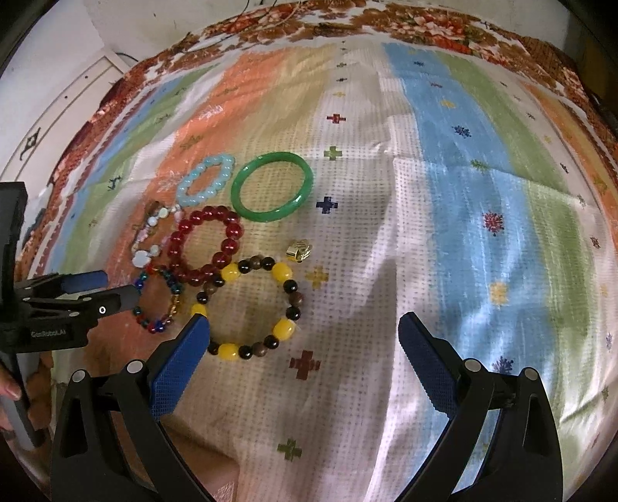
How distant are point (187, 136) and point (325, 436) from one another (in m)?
0.36

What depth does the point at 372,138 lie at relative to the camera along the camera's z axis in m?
0.20

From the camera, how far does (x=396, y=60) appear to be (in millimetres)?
293

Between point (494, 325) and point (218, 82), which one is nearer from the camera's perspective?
point (494, 325)

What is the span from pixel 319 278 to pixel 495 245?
0.14 metres

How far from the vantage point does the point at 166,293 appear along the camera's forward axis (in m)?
0.17

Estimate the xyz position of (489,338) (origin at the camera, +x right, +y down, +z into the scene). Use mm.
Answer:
(122, 58, 118)

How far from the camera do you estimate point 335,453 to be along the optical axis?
10.0cm

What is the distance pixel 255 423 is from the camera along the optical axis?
0.392 feet

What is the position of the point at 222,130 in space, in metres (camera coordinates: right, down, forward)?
(-0.107, -0.153, 0.255)

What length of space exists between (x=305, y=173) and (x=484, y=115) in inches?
10.13

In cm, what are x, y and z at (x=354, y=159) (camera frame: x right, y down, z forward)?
(4.0, -8.1, 19.3)

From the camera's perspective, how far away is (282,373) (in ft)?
0.44

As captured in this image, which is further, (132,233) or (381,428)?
(132,233)

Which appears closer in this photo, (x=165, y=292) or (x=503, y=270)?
(x=503, y=270)

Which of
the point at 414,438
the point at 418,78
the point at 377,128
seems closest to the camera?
the point at 414,438

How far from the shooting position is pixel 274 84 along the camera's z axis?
11.54 inches

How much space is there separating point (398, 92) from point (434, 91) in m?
0.06

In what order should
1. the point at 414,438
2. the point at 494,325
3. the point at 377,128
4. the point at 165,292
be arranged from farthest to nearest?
the point at 377,128, the point at 165,292, the point at 494,325, the point at 414,438

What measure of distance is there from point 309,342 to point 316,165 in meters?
0.14

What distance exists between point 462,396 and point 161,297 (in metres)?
0.21

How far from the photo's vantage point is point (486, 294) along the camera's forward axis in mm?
131

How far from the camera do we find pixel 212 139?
0.25m
